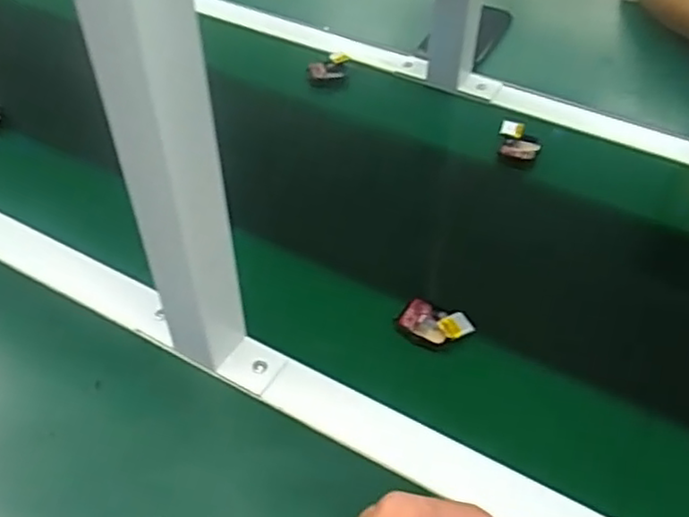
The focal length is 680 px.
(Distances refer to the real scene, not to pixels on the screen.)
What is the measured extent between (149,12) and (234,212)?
52.8 cm

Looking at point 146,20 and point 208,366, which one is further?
point 208,366

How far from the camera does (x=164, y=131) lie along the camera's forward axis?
13.89 inches

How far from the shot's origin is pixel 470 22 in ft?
2.36

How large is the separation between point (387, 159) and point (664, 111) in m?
0.33

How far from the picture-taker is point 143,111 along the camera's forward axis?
1.132 ft

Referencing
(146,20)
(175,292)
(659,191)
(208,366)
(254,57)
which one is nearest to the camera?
(146,20)

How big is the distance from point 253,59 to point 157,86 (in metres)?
0.46

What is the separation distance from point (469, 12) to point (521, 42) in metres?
0.19

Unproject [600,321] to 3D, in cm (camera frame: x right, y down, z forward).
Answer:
(35.1, 8.6, 93.6)

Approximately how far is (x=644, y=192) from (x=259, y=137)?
428mm

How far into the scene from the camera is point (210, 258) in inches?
17.31

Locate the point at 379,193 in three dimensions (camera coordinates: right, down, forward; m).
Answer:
(0.044, -0.082, 0.861)

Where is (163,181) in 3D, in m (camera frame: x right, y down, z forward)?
(-0.100, -0.043, 0.376)

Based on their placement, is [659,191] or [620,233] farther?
[620,233]

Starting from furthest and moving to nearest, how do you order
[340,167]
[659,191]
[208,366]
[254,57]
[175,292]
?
[340,167] > [254,57] > [659,191] > [208,366] > [175,292]

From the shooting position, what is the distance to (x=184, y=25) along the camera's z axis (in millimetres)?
338

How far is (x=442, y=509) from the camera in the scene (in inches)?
14.25

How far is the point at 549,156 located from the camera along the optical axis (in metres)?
0.73

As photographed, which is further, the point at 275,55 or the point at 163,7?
the point at 275,55

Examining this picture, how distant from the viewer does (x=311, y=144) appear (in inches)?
32.71

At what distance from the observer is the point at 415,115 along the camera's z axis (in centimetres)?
81.9

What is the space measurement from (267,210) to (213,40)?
0.21 metres
